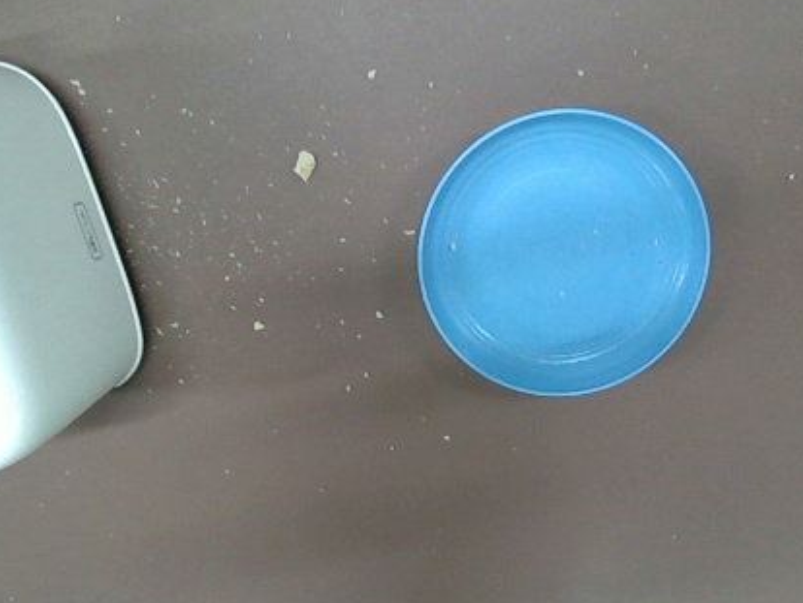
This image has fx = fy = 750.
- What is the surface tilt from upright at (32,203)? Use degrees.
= 0
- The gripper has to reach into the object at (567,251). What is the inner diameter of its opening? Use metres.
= 0.19
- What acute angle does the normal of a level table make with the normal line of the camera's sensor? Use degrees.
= 17
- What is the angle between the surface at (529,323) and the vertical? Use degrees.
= 88
